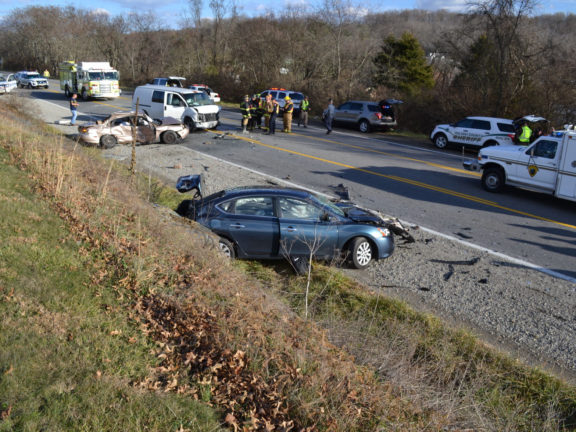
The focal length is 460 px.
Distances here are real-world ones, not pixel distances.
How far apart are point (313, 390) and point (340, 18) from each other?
35.1m

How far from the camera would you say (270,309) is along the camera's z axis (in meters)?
5.47

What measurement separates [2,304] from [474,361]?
533 centimetres

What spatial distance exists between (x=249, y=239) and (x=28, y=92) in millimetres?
36963

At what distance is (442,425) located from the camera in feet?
13.7

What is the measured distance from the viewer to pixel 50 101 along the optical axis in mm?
33180

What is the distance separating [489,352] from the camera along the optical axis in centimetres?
572

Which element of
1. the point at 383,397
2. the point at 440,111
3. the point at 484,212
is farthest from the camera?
the point at 440,111

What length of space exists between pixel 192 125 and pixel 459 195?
42.2 feet

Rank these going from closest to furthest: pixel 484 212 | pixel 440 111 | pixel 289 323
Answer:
pixel 289 323 < pixel 484 212 < pixel 440 111

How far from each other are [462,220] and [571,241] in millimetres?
2203

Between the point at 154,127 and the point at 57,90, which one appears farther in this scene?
the point at 57,90

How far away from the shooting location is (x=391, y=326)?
6211 millimetres

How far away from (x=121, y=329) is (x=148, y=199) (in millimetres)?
4966

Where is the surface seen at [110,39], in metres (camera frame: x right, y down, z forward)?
(-23.16, -23.11, 59.39)

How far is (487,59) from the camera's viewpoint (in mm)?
25397

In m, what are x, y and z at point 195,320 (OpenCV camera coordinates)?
(-1.04, 1.16, 5.10)

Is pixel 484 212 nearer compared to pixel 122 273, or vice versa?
pixel 122 273

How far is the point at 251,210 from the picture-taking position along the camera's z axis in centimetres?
800

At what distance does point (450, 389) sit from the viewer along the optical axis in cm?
493

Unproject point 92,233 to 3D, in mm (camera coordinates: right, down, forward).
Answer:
(-2929, 264, 6814)

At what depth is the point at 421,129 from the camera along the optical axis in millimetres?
26618

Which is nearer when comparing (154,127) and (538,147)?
(538,147)
